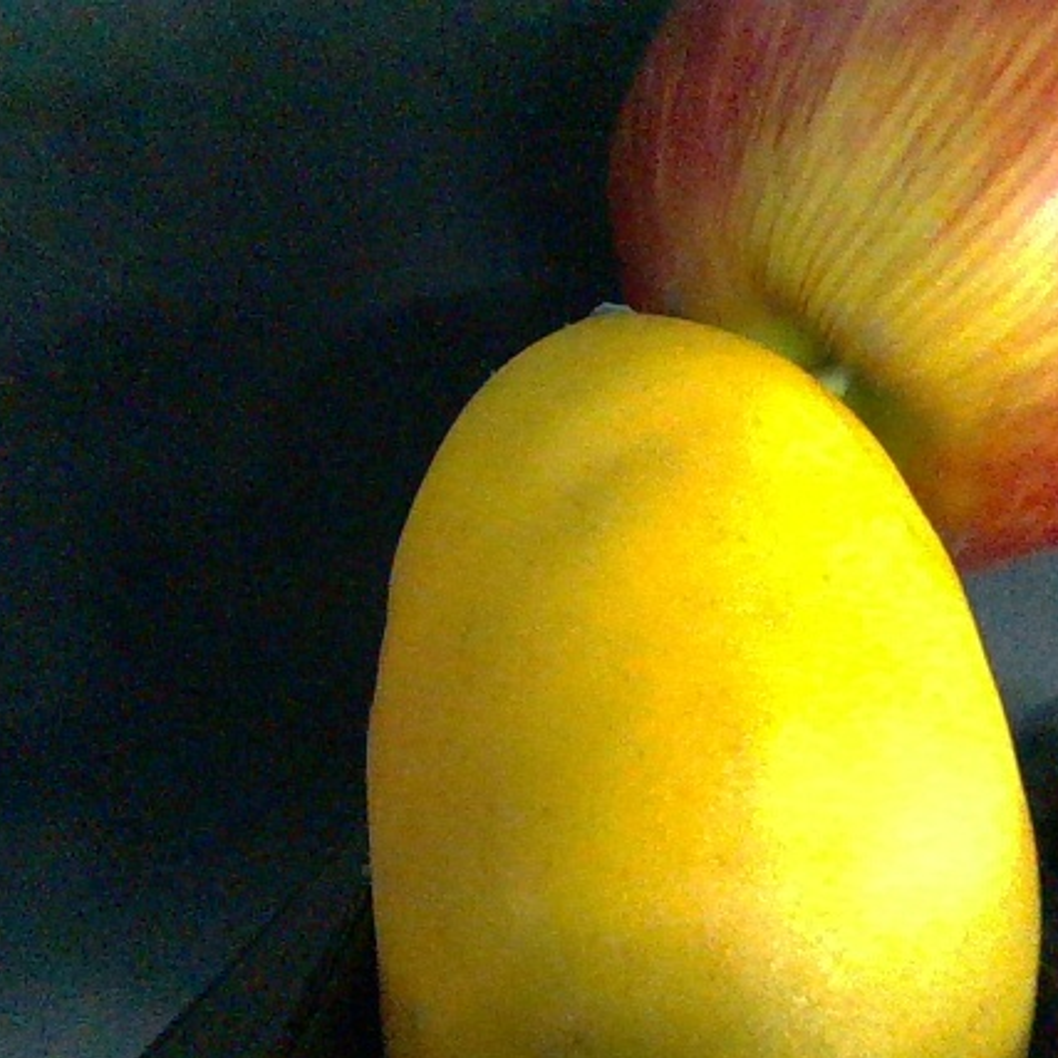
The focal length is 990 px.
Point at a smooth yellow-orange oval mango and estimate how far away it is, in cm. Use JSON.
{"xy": [704, 878], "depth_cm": 6.0}
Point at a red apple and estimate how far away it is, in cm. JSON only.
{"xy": [1051, 229], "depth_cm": 7.5}
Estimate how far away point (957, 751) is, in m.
0.067
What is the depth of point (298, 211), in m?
0.138
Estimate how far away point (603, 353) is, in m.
0.079
